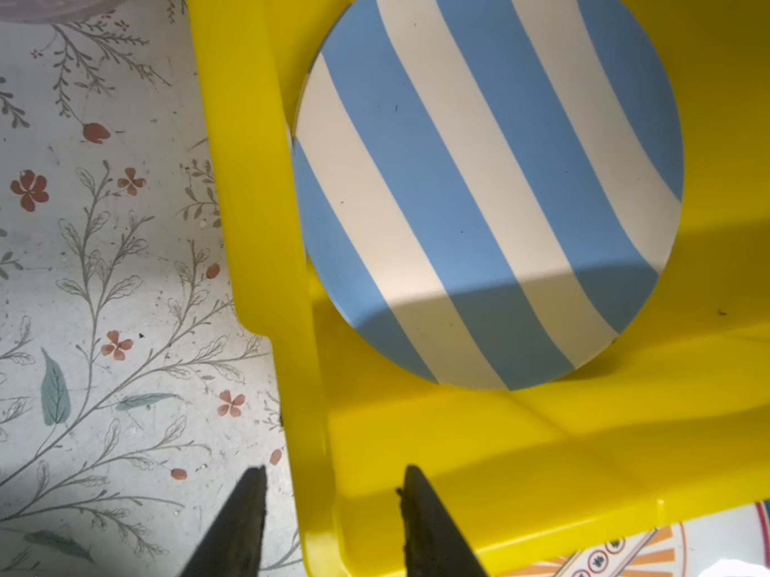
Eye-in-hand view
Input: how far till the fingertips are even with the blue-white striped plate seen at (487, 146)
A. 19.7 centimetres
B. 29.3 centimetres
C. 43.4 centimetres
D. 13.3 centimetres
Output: D
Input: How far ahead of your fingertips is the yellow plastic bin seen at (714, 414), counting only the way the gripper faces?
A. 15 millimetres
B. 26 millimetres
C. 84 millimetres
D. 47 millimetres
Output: D
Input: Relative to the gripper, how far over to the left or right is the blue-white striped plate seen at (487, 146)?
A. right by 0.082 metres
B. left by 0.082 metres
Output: A
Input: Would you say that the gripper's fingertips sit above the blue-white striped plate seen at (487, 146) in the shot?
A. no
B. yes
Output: A
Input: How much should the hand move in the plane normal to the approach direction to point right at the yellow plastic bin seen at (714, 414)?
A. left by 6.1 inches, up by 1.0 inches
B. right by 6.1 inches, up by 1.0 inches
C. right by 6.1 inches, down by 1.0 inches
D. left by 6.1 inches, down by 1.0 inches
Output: C
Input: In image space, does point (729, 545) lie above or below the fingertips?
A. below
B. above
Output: A
